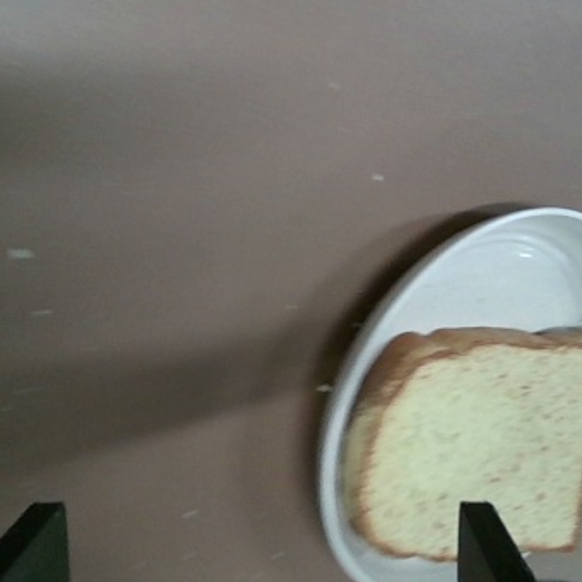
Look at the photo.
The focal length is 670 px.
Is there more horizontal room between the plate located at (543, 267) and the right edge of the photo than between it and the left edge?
no

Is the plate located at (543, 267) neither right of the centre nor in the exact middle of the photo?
no

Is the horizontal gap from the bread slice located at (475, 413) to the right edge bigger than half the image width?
no

